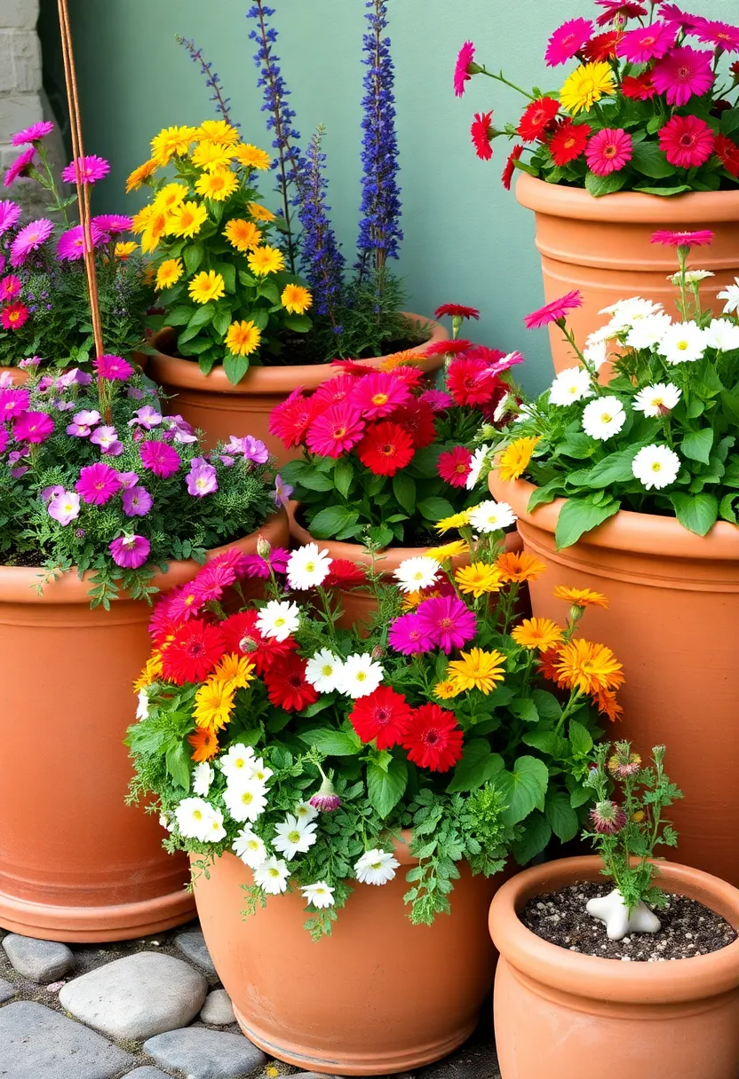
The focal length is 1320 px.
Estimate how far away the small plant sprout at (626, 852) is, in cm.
175.1
